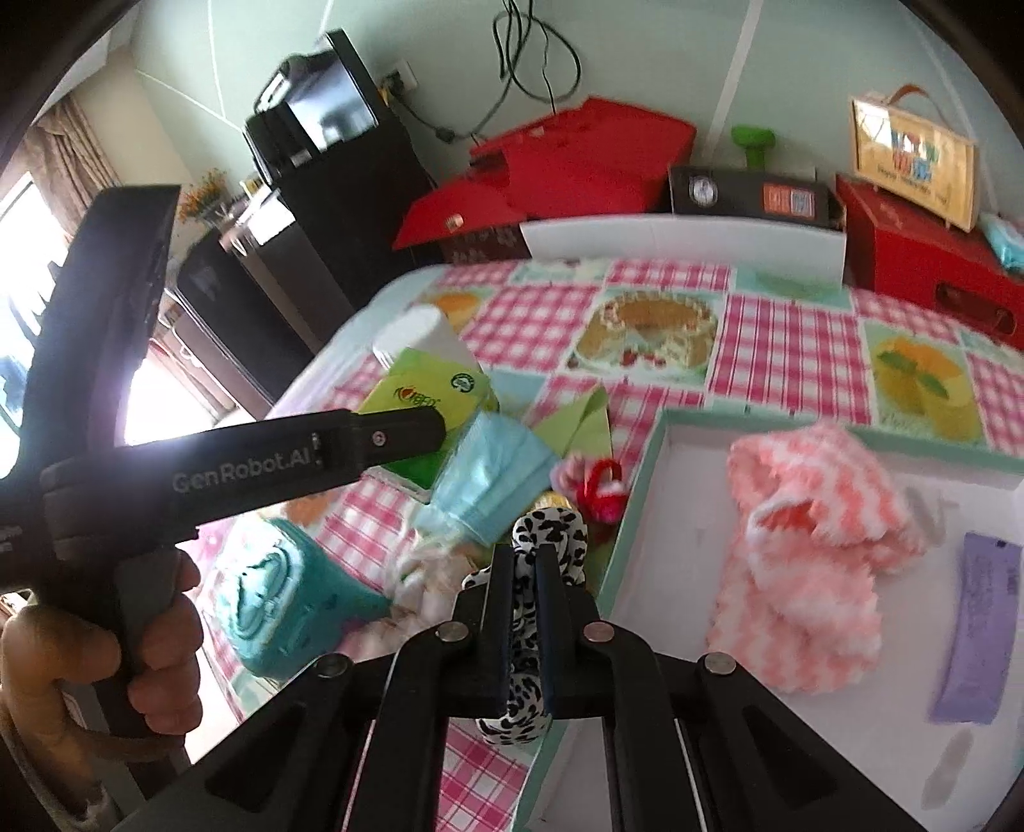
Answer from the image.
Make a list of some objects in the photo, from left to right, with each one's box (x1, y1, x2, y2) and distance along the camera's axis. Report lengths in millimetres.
- green tissue pack: [358, 348, 498, 502], 166 mm
- white cup: [372, 304, 479, 369], 217 mm
- red cardboard box: [394, 97, 696, 262], 361 mm
- blue face mask: [415, 412, 559, 546], 220 mm
- red hair tie: [576, 458, 628, 525], 187 mm
- black box: [669, 166, 842, 228], 311 mm
- pink striped cloth: [708, 423, 926, 692], 114 mm

